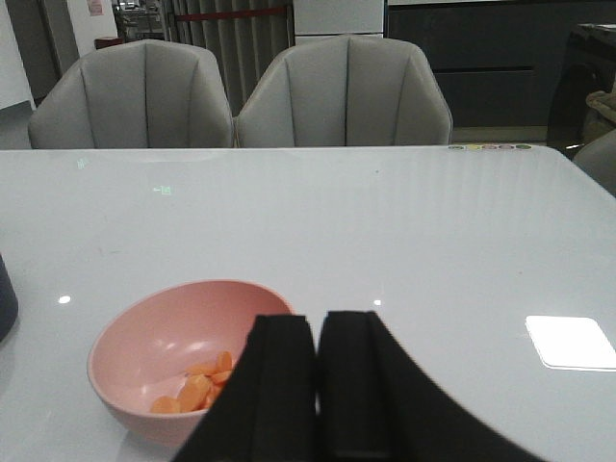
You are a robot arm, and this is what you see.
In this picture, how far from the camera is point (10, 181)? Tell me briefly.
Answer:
That's 78 centimeters.
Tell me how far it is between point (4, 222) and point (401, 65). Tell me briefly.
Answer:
~81 centimeters
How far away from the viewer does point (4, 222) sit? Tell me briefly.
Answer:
That's 63 centimeters.
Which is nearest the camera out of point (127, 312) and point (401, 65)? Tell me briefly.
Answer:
Point (127, 312) is closest.
